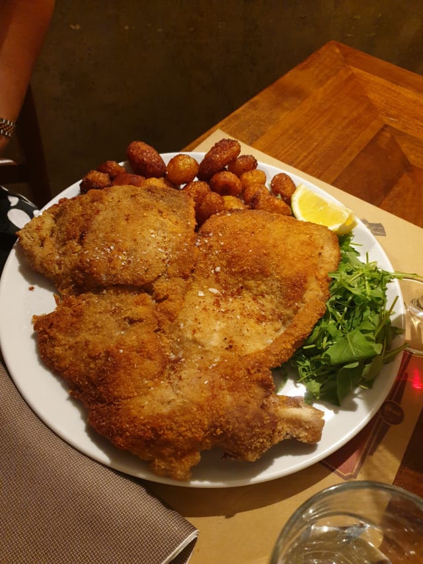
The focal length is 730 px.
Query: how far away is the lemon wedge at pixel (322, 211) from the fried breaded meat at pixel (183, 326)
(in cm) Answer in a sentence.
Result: The Euclidean distance from the fried breaded meat at pixel (183, 326) to the lemon wedge at pixel (322, 211) measures 17.9 cm.
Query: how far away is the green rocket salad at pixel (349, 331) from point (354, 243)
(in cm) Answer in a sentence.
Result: The Euclidean distance from point (354, 243) to the green rocket salad at pixel (349, 331) measures 10.2 cm.
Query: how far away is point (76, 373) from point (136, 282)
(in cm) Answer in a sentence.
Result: The Euclidean distance from point (136, 282) to point (76, 373) measures 8.1 cm.
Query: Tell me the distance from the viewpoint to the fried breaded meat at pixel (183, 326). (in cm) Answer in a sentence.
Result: The fried breaded meat at pixel (183, 326) lies at roughly 53.5 cm from the camera.
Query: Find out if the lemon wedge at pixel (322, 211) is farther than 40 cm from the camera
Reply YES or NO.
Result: YES
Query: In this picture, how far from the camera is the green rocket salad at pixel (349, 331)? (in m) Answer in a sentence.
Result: In this image, the depth of the green rocket salad at pixel (349, 331) is roughly 0.556 m.
